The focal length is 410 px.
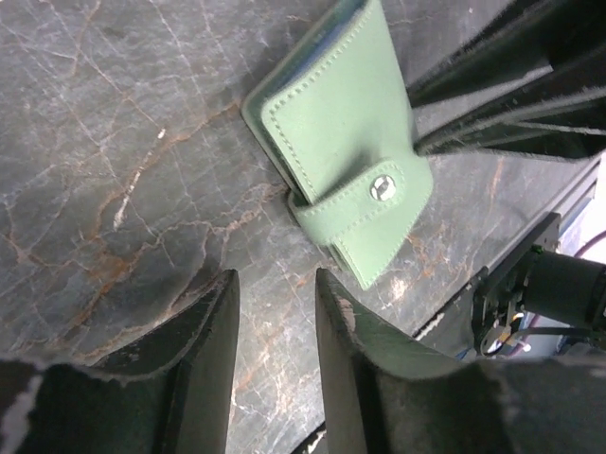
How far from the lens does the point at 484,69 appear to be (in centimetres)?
18.5

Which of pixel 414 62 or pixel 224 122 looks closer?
pixel 224 122

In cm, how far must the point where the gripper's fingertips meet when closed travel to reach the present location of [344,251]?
3.5

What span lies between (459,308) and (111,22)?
1.020ft

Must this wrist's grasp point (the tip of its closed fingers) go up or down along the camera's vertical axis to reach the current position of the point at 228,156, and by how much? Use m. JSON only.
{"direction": "up", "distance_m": 0.043}

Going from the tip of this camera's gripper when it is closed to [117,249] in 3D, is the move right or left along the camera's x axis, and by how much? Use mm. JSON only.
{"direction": "left", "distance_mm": 45}

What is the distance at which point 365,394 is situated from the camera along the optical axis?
0.061 metres

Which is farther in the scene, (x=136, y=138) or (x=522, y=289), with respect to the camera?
(x=522, y=289)

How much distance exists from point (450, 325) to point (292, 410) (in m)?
0.172

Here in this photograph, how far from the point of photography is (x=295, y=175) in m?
0.144

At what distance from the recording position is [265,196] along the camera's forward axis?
157mm

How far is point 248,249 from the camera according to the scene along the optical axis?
0.513 ft

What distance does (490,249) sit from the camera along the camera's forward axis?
354mm

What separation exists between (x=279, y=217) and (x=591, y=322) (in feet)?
1.060

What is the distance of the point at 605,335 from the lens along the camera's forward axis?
339 mm

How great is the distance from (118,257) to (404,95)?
5.32 inches

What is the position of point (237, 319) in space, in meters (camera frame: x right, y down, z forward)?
(-0.022, 0.031, 0.137)

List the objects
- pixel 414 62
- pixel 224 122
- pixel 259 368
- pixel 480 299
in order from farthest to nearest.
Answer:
1. pixel 480 299
2. pixel 414 62
3. pixel 259 368
4. pixel 224 122

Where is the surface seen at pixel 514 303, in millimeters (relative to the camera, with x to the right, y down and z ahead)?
(196, 71, 389)

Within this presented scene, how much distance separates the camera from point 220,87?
13.2 cm

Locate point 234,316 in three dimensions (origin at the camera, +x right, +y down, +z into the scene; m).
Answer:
(-0.022, 0.028, 0.129)

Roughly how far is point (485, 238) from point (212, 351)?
0.985 feet

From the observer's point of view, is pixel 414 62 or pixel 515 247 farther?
pixel 515 247

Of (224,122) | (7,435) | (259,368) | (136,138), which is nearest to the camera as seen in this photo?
(7,435)

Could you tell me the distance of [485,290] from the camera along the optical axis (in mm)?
350

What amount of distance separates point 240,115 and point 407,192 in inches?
3.68

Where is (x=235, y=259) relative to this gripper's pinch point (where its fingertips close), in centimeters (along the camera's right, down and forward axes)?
(-1.5, -0.7, 0.4)
